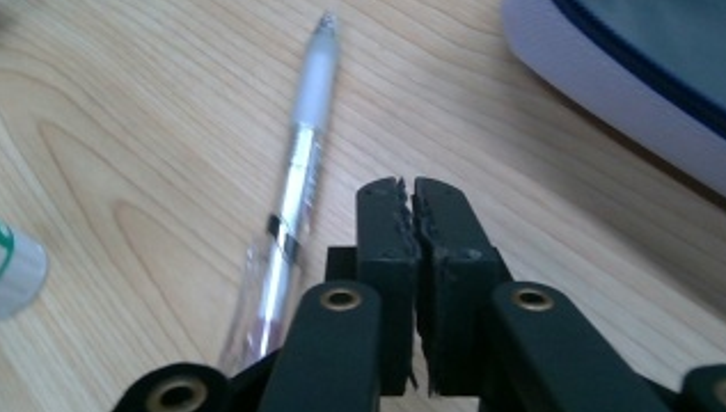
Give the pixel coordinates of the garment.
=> Not found.
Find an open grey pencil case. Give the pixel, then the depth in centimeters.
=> column 706, row 53, 15 cm
